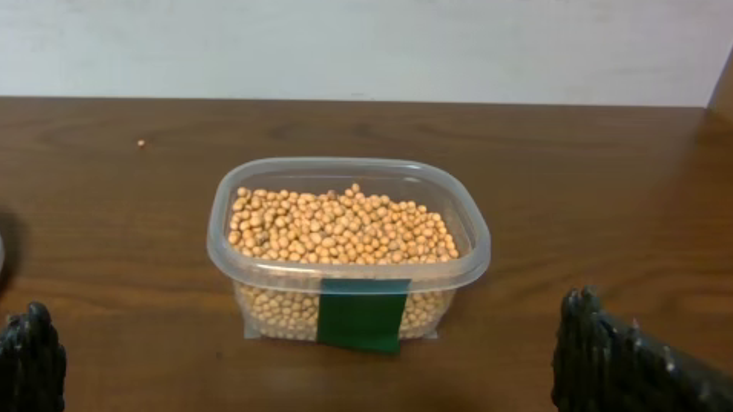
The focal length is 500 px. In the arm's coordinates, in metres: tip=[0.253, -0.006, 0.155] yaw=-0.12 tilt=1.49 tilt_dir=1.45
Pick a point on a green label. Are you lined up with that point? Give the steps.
Green label: pixel (361, 304)
Where the gripper would land if lowered vertically: below the picture
Gap right in the picture: about 0.035 m
Gap up in the picture: about 0.130 m
Picture right, in the arm's axes = (cos(yaw), sin(yaw)) = (cos(-0.12), sin(-0.12)) = (0.993, -0.120)
Picture up, in the arm's axes = (-sin(yaw), cos(yaw)) = (0.120, 0.993)
Move = gap right * picture right + gap up * picture up = 0.035 * (0.993, -0.120) + 0.130 * (0.120, 0.993) = (0.050, 0.125) m
Target = tip + move = (0.253, -0.006) + (0.050, 0.125) = (0.303, 0.119) m
Distance to move = sqrt(0.050^2 + 0.125^2) = 0.135 m
Lined up (within 0.02 m)? 0.135 >= 0.02, so no
